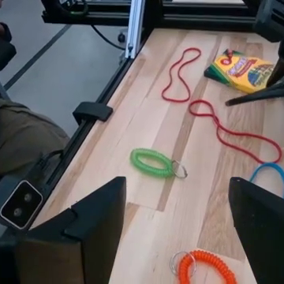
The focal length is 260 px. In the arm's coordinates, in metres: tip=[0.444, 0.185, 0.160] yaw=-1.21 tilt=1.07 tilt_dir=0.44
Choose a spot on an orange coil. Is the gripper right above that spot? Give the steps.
Orange coil: pixel (203, 264)
Where the gripper would land: (190, 281)
Error right in the picture ~ 0.014 m
Error up in the picture ~ 0.014 m
Picture right, in the arm's axes = (cos(yaw), sin(yaw)) = (cos(-1.21), sin(-1.21)) = (0.353, -0.936)
Picture up, in the arm's axes = (-sin(yaw), cos(yaw)) = (0.936, 0.353)
Move = error right * picture right + error up * picture up = 0.014 * (0.353, -0.936) + 0.014 * (0.936, 0.353) = (0.018, -0.008) m
New position = tip + move = (0.444, 0.185) + (0.018, -0.008) = (0.462, 0.177) m
Distance to move = sqrt(0.018**2 + (-0.008)**2) = 0.01970 m
Lined up (within 0.02 m)? 0.01970 < 0.02, so yes
